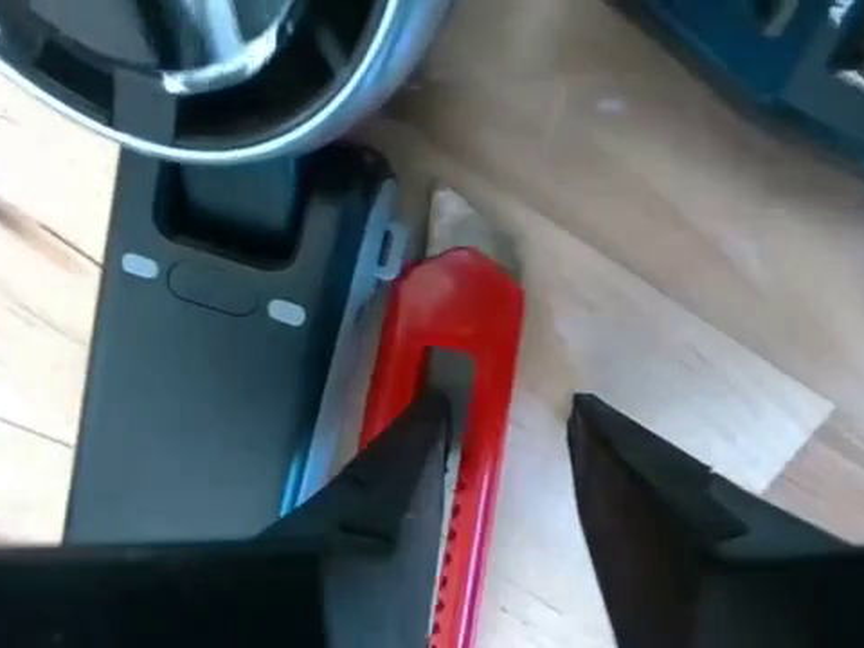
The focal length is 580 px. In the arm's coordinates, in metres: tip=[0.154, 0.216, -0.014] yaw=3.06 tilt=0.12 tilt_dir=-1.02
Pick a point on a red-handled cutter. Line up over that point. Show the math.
Red-handled cutter: pixel (465, 342)
Spot straight below the gripper: (525, 423)
Error right in the picture ≈ -0.012 m
Error up in the picture ≈ 0.018 m
Picture right, in the arm's axes = (cos(yaw), sin(yaw)) = (cos(3.06), sin(3.06)) = (-0.997, 0.082)
Picture up, in the arm's axes = (-sin(yaw), cos(yaw)) = (-0.082, -0.997)
Move = error right · picture right + error up · picture up = -0.012 · (-0.997, 0.082) + 0.018 · (-0.082, -0.997) = (0.010, -0.019) m
Goal = tip + move = (0.154, 0.216) + (0.010, -0.019) = (0.164, 0.197) m
Length of the move = √(0.010² + (-0.019)²) = 0.021 m
Already lined up (within 0.02 m)? 0.021 ≥ 0.02, so no
